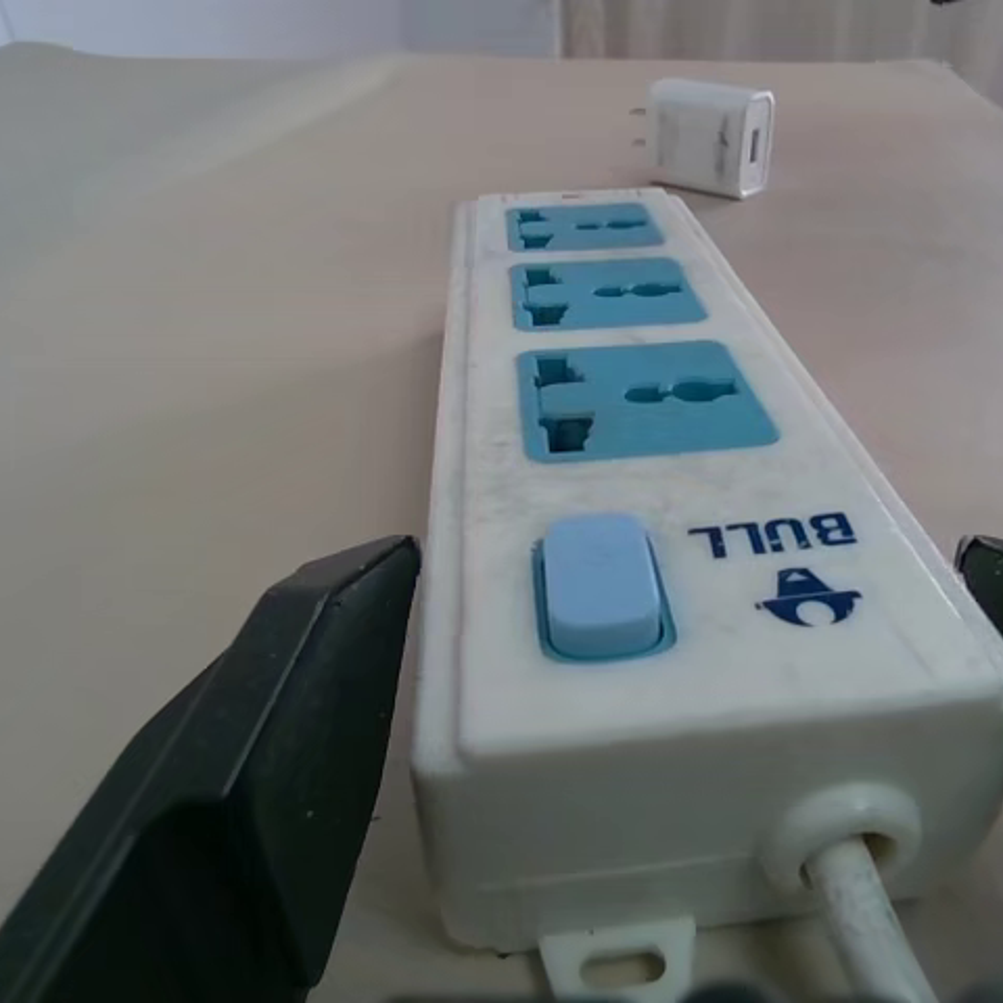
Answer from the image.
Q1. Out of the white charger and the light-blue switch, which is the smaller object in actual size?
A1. the light-blue switch

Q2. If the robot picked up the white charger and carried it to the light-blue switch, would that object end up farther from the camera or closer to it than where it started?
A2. closer

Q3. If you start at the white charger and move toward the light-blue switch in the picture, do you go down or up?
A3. down

